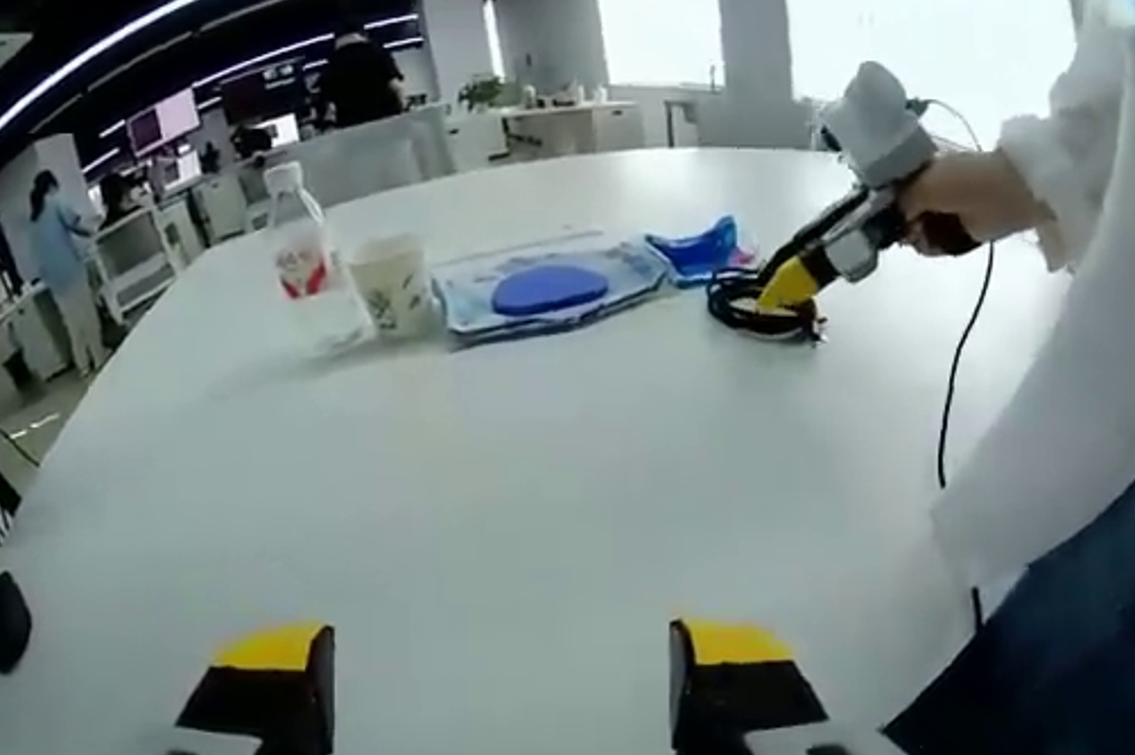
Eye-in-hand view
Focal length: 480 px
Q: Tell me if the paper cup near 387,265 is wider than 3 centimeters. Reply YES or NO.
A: YES.
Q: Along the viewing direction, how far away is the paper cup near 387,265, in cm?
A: 36.0
